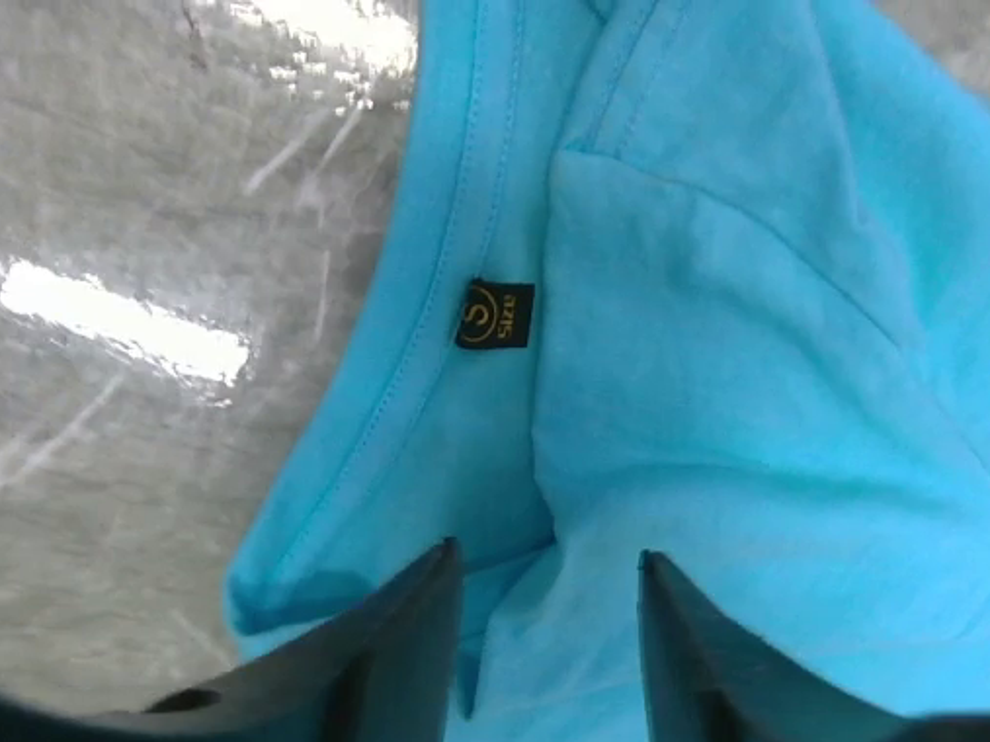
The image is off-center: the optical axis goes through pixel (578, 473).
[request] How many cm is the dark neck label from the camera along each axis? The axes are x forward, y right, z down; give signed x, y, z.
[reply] (17.8, -1.9, -3.7)
